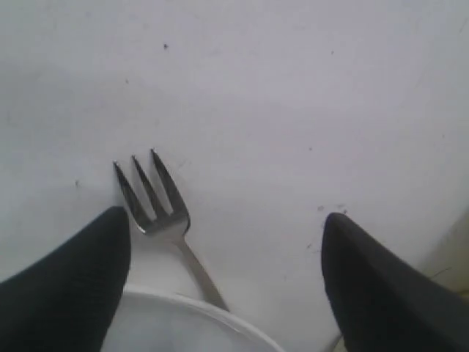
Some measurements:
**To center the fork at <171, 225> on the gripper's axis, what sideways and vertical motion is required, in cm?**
Left 2.9 cm, down 2.1 cm

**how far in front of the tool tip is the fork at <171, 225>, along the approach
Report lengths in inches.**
2.1 in

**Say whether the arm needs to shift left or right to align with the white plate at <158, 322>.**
Left

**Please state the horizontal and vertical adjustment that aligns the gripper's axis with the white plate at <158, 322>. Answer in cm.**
Left 4.2 cm, down 8.9 cm

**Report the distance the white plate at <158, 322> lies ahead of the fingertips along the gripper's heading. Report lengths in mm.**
62 mm

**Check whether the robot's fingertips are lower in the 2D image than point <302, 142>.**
Yes

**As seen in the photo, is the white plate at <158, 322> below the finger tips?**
Yes

